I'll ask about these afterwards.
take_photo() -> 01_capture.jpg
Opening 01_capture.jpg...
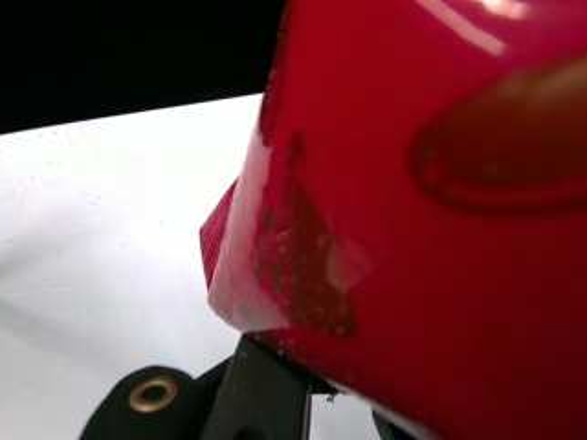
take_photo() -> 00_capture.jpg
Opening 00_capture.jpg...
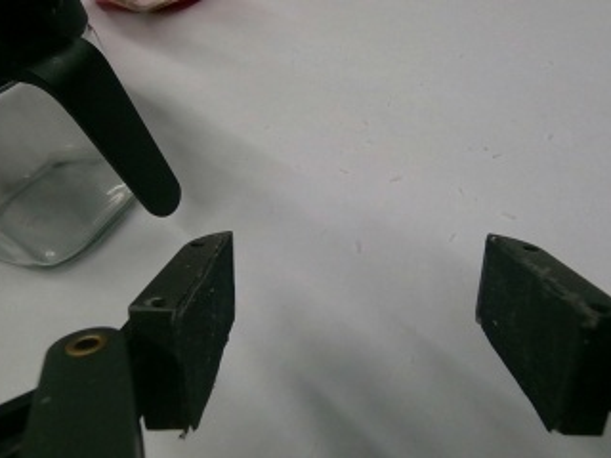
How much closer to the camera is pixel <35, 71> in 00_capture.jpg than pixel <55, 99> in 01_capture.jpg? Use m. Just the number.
0.694
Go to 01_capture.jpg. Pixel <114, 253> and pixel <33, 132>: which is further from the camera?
pixel <33, 132>
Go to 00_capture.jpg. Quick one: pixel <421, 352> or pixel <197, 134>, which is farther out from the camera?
pixel <197, 134>
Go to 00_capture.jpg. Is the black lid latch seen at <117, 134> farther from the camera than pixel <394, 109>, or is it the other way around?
pixel <394, 109>
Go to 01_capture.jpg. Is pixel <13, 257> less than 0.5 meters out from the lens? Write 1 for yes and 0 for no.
1
